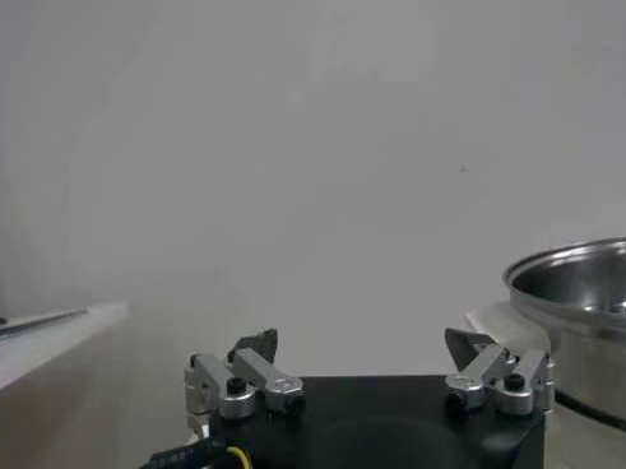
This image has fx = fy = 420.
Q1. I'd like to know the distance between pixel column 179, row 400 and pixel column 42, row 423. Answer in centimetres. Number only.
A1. 24.1

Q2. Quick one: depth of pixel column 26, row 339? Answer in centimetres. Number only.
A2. 49.2

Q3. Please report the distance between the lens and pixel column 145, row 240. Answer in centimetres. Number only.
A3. 67.4

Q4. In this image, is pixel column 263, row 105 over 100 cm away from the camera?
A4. No

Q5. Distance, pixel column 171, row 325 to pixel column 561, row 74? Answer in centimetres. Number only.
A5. 70.1

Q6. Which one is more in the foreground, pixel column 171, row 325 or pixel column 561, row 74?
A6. pixel column 561, row 74

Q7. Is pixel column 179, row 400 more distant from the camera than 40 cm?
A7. Yes

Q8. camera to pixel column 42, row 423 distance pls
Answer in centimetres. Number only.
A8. 72.5

